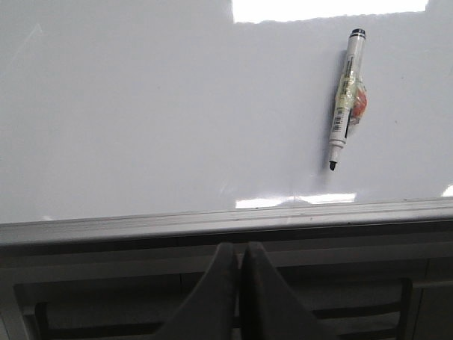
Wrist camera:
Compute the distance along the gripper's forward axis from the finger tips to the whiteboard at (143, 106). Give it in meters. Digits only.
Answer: 0.243
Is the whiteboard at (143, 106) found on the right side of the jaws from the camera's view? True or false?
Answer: false
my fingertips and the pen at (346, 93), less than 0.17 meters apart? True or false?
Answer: false
